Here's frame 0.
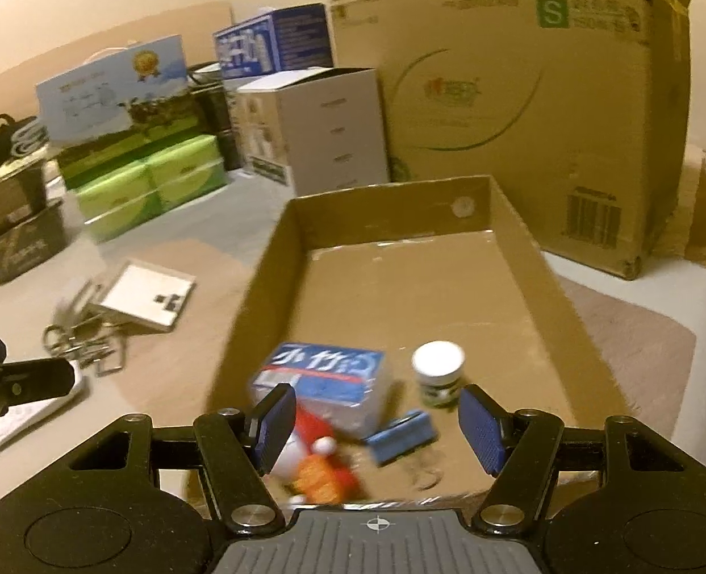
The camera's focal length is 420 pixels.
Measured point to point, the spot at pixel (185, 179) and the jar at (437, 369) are 582 millimeters apart.
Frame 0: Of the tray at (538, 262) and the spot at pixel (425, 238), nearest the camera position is the tray at (538, 262).
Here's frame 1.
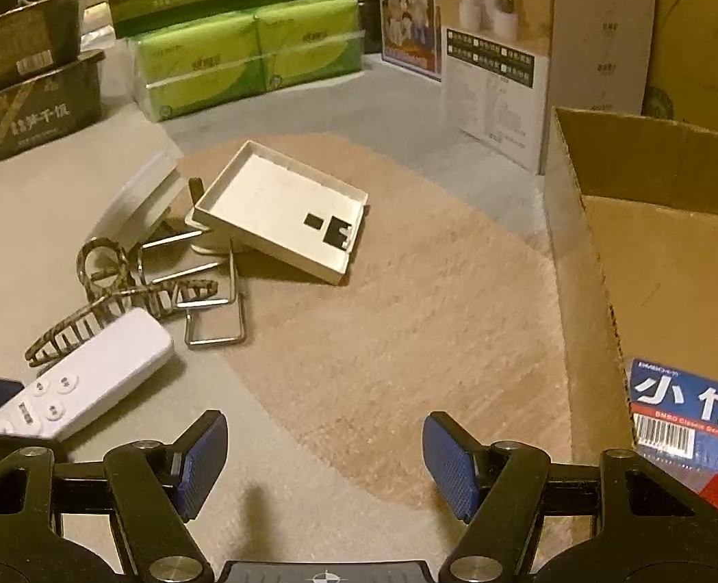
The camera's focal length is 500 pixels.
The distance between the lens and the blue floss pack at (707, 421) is 149 millimeters.
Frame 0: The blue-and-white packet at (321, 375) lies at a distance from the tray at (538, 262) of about 172 millimeters.
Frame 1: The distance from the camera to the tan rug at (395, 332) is 244 millimeters.
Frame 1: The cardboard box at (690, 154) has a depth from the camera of 292 millimeters.
